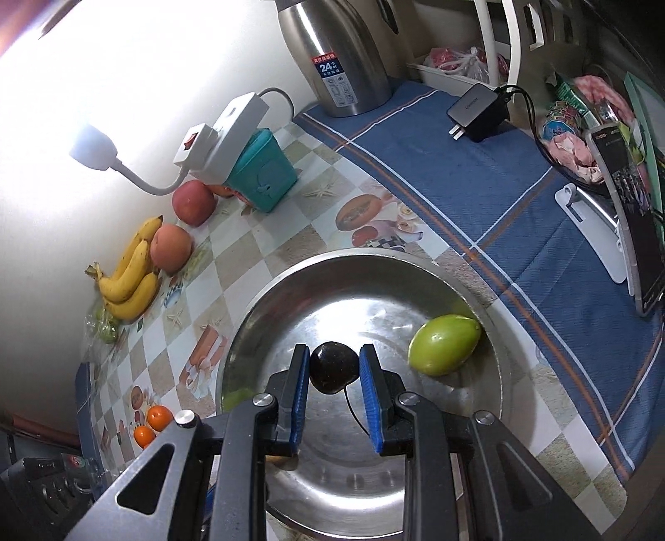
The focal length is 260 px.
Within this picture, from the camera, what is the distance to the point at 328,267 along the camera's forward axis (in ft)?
0.693

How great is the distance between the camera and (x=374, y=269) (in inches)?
7.83

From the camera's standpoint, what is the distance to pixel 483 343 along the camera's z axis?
143mm

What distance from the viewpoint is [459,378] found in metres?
0.160

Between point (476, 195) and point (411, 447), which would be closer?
point (411, 447)

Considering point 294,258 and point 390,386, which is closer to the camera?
point 390,386

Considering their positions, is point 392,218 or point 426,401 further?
point 392,218

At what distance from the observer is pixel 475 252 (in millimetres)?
191

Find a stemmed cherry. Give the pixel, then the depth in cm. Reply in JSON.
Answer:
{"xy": [333, 366], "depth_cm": 11.9}

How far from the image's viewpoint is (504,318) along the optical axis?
16.2 centimetres

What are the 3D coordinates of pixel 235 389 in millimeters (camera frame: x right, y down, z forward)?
(-88, 95, 209)

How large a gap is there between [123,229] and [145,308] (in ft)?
0.577

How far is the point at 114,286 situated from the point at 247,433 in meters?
0.454

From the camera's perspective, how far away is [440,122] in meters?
0.264

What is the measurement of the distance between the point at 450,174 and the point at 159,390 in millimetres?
463

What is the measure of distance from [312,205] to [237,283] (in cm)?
12.6

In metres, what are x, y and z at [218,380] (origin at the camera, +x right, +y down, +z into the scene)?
(-0.104, 0.087, 0.208)

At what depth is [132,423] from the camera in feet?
0.950
